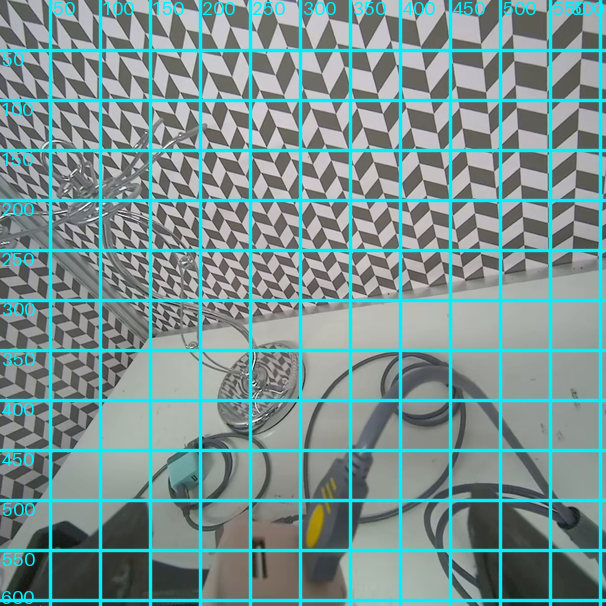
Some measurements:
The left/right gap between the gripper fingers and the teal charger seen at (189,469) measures 120 millimetres left.
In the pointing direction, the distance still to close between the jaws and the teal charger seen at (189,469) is 245 millimetres.
